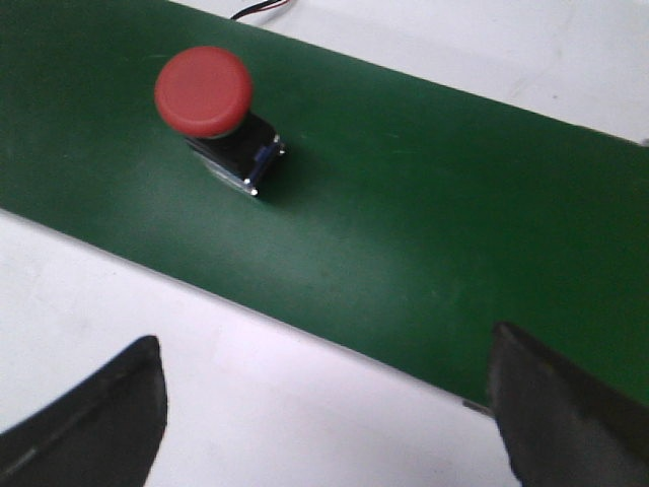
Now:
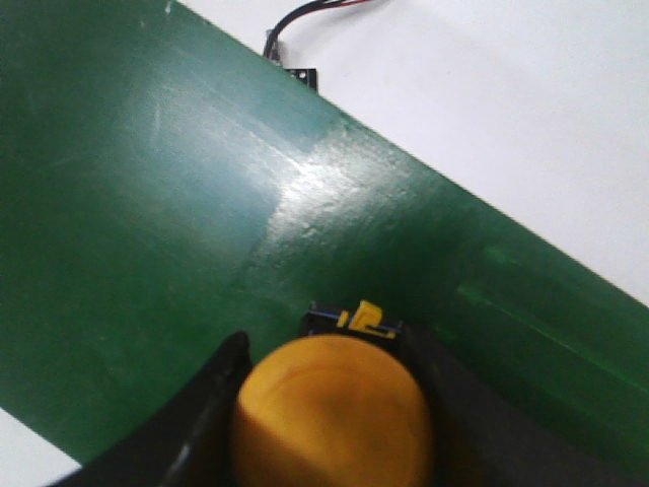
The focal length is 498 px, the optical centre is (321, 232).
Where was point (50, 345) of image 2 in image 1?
[117, 196]
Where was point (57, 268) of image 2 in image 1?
[116, 151]
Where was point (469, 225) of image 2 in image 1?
[355, 72]
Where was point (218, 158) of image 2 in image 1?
hidden
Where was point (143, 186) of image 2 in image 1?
hidden
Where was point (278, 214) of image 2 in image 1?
hidden
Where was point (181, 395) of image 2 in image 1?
on the gripper
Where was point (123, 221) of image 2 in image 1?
[152, 116]
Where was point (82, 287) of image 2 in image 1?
[133, 158]
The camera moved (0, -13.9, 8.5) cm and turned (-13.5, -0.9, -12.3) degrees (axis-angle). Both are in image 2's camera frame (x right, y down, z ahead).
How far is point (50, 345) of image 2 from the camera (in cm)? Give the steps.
In image 1: (117, 196)
Lens distortion: small
With the camera's turn undone = (117, 196) rotated by (13.5, 0.9, 12.3) degrees = (141, 30)
Disparity in y = 30 - 345 = -315 px
Pixels from centre = 30 - 232 = -202 px
Depth = (focal length · move down - pixels from centre · move ahead) / disparity = (498 · (-13.9) - (-202) · 8.5) / (-315) = (-6922.2 - (-1717)) / (-315) = -5205.2 / (-315) = 16.5 cm
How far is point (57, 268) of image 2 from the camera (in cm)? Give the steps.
In image 1: (116, 151)
Lens distortion: small
With the camera's turn undone = (116, 151) rotated by (13.5, 0.9, 12.3) degrees = (146, -21)
Disparity in y = -21 - 268 = -289 px
Pixels from centre = -21 - 232 = -253 px
Depth = (focal length · move down - pixels from centre · move ahead) / disparity = (498 · (-13.9) - (-253) · 8.5) / (-289) = (-6922.2 - (-2150.5)) / (-289) = -4771.7 / (-289) = 16.5 cm
